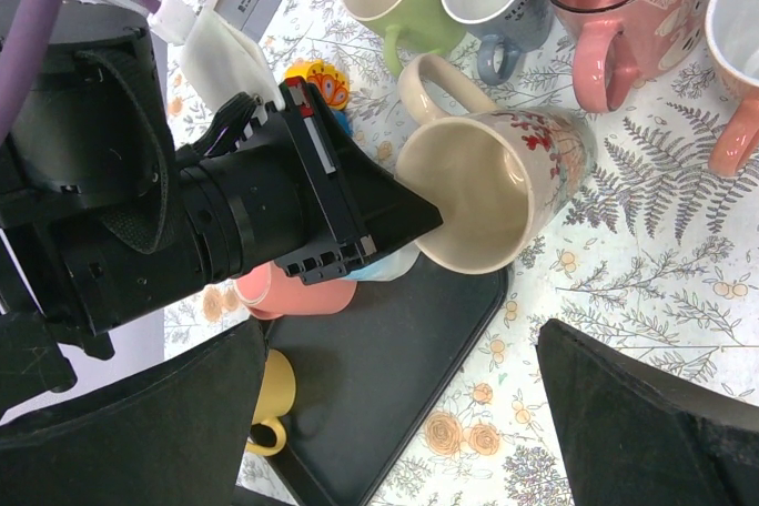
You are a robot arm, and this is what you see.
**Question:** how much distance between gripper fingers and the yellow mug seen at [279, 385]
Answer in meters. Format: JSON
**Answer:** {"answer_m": 0.413}

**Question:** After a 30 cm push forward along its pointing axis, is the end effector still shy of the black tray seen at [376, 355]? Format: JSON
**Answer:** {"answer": false}

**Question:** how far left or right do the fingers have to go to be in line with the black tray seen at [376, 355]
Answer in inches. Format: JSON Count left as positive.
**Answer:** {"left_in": 1.0}

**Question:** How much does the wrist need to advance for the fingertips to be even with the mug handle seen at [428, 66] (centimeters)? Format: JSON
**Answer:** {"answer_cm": 21.2}

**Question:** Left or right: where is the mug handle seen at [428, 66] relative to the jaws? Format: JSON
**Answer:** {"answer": "right"}

